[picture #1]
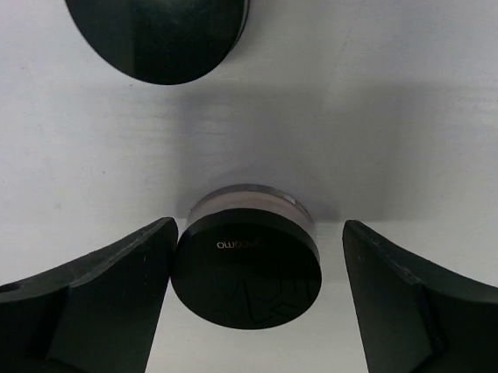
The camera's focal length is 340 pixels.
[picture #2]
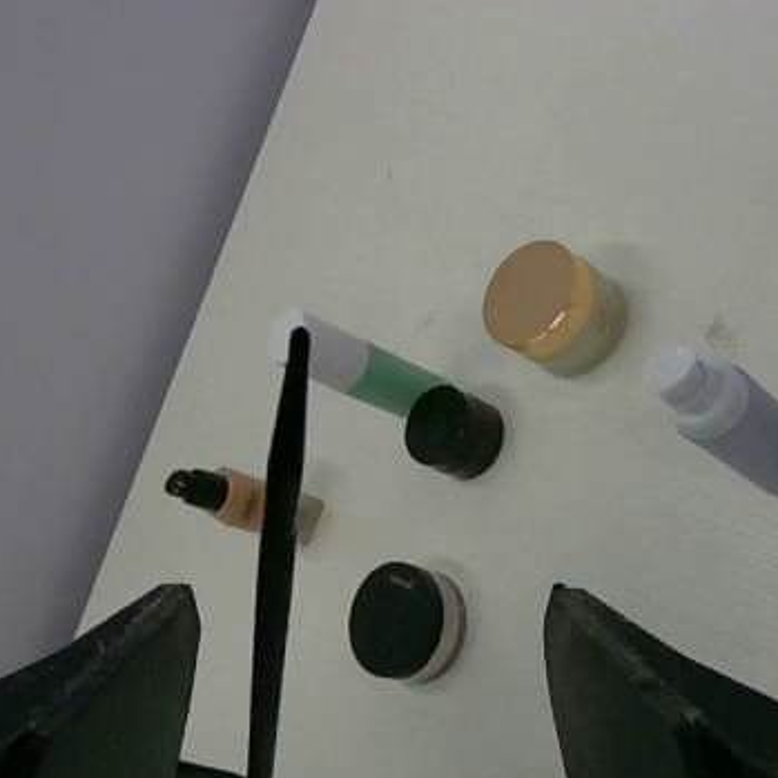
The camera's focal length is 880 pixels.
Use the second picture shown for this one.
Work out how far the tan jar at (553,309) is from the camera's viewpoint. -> 41.0 cm
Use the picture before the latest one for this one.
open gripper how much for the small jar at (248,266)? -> 5.7 cm
